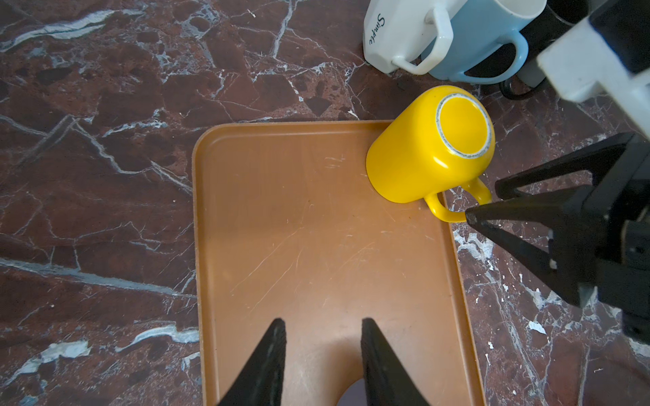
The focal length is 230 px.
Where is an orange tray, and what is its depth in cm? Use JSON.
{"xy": [315, 254], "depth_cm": 23.6}
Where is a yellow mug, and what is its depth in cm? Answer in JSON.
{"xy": [432, 153], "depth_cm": 17.4}
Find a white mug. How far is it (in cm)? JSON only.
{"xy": [403, 24], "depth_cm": 22.0}
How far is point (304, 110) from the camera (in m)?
0.264
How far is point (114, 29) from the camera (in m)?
0.233
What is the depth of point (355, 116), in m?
0.278
